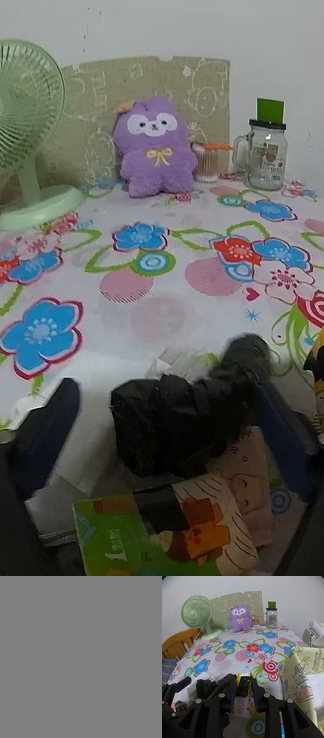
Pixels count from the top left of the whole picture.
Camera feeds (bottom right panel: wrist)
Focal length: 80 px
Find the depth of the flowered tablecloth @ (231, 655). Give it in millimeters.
Estimated at 294 millimeters.
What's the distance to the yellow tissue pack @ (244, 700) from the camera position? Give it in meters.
It's roughly 0.091 meters from the lens.
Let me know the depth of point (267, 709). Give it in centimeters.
Maybe 6.1 centimeters.
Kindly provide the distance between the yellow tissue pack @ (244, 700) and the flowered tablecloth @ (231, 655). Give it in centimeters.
Best guess: 21.7 centimeters.
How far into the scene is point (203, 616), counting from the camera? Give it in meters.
Roughly 0.347 meters.
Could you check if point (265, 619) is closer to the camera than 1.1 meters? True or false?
True.
